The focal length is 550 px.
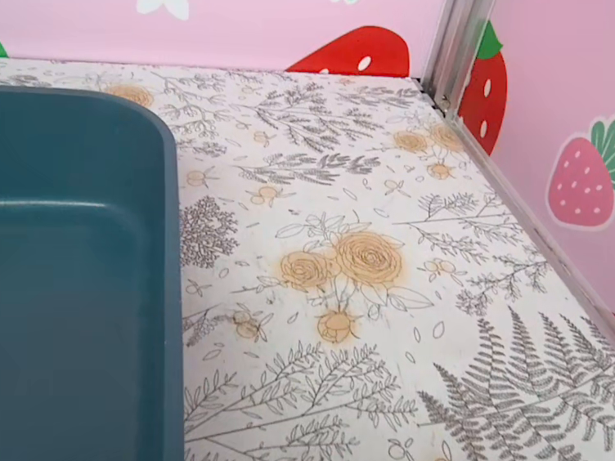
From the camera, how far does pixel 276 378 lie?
0.254 m

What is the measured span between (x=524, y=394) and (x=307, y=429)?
109 mm

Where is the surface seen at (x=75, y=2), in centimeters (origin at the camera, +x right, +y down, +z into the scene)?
(-19.3, -17.9, 44.9)

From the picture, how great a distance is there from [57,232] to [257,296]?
0.360 ft

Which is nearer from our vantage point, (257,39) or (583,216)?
(583,216)

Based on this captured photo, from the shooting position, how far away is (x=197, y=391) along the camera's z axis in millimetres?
243

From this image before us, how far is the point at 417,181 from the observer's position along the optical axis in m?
0.390

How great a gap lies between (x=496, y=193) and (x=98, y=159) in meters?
0.269

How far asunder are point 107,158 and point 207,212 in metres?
0.067

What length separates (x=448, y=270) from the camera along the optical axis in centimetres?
32.7

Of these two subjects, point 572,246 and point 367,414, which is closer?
point 367,414

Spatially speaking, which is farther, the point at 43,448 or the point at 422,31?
the point at 422,31

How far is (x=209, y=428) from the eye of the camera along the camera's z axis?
0.232 m

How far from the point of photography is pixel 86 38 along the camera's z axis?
46.8cm

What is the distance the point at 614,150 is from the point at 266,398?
0.938 ft

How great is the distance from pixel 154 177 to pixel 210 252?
5.3cm

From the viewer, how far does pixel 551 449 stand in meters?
0.251

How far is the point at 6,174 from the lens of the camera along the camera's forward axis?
0.947 feet

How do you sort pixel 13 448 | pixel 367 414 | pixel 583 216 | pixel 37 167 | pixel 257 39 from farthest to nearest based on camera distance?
pixel 257 39
pixel 583 216
pixel 37 167
pixel 367 414
pixel 13 448

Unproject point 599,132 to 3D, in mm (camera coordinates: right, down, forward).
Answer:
(206, -66, 385)

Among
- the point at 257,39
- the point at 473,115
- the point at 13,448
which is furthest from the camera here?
the point at 473,115

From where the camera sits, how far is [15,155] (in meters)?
0.284

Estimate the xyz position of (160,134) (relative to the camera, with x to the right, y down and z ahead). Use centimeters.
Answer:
(-7.0, -4.4, 26.1)
